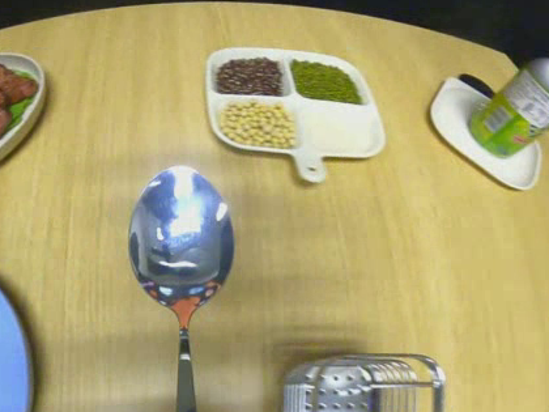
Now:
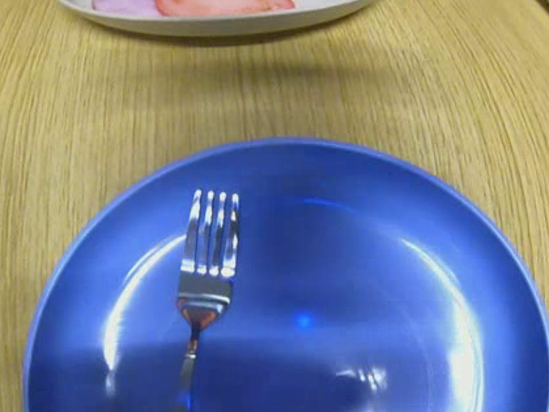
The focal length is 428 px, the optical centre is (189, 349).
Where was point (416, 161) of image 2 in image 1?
[7, 252]
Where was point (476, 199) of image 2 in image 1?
[37, 267]
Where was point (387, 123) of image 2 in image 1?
out of view
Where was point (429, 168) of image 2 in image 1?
[13, 255]
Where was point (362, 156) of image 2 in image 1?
out of view
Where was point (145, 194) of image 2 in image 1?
out of view
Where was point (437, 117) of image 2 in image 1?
[28, 221]
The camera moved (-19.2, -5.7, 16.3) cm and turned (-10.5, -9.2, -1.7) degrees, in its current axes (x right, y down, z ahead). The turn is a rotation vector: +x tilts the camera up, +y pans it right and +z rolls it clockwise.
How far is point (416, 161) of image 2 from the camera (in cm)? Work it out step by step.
Same point in image 1: (7, 252)
Lens distortion: too large to triangulate
Estimated depth ≈ 15.1 cm
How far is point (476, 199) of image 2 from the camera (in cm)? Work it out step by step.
Same point in image 1: (37, 267)
Lens distortion: too large to triangulate
Estimated depth ≈ 14.7 cm
